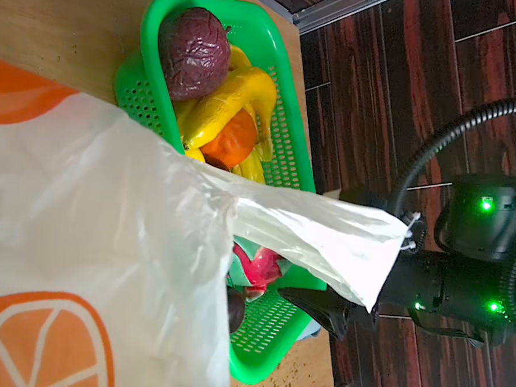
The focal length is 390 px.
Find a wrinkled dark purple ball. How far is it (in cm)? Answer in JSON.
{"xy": [194, 47], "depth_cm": 34.1}
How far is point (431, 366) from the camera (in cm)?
71.0
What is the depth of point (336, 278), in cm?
20.6
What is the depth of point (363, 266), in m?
0.204
